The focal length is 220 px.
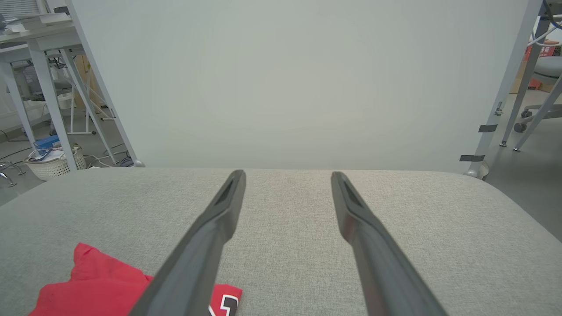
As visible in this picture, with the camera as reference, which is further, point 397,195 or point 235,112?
point 235,112

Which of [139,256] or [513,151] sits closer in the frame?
[139,256]

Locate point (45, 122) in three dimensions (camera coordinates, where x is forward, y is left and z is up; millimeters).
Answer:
(2268, 2623, 388)

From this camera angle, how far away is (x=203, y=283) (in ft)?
0.204

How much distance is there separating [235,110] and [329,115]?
0.943 feet

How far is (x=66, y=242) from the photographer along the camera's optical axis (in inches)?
12.75

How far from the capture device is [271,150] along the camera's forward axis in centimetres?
72.0

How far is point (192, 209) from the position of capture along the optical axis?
0.371 metres

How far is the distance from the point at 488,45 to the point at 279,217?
61.5 cm

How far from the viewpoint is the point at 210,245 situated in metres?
0.070

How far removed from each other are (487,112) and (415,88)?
20.4 cm

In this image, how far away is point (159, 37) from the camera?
60.4 centimetres

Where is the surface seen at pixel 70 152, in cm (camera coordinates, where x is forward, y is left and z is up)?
(110.9, 112.3, 2.6)

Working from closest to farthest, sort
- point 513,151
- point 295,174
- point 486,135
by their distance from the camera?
point 295,174 < point 486,135 < point 513,151

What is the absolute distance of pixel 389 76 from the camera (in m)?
0.546

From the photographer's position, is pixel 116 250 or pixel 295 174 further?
pixel 295 174

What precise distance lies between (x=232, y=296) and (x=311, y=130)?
20.06 inches

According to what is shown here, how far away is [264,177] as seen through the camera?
45.9cm

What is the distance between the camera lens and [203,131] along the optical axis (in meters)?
0.737

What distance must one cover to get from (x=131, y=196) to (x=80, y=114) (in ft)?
9.000

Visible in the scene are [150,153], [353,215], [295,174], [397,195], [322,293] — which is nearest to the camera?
[353,215]

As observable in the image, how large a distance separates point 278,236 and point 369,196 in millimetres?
180

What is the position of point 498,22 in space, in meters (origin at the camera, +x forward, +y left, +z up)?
(0.447, -0.488, 0.301)
